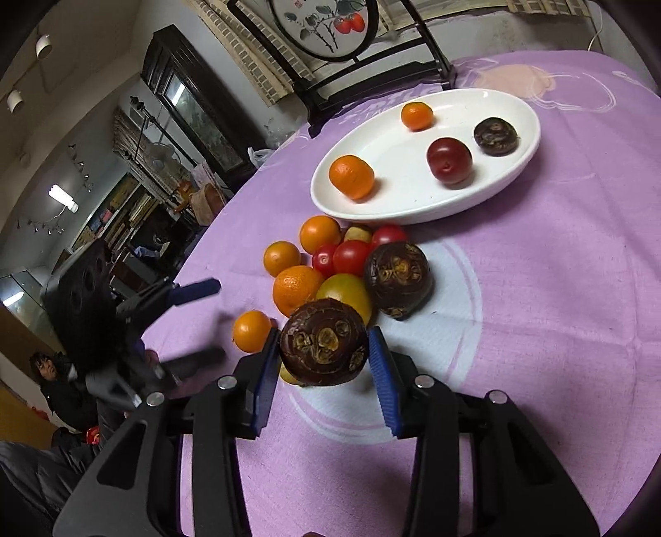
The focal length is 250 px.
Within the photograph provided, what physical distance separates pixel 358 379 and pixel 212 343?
0.188 meters

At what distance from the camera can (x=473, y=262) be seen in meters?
0.145

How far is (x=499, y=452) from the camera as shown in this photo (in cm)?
4.2

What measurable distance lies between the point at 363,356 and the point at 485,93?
31.4 cm

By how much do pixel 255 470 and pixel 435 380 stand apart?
0.483 ft

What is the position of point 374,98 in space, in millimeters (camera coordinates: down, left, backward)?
(-389, -108, -475)

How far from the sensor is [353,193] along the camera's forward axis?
0.234 m

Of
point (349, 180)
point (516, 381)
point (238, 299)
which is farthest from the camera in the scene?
point (238, 299)

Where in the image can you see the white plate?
(532, 123)

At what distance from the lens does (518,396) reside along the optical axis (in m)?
0.084

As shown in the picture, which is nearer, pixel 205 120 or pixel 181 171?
pixel 205 120

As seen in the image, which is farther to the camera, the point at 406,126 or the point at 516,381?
the point at 406,126

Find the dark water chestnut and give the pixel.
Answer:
(324, 343)

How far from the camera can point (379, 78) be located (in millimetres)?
423

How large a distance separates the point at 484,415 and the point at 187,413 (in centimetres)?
9.7

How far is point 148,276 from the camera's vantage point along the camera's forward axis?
2493 millimetres

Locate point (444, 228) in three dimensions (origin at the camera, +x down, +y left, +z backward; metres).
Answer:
(-0.031, -0.087, -0.174)

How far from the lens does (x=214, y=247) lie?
44.1 cm

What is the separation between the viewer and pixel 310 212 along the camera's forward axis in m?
0.308
